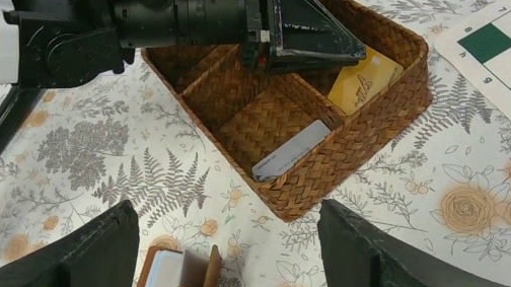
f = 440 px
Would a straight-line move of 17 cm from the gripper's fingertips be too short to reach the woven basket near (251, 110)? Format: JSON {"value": true}
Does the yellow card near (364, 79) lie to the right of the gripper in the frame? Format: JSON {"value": true}
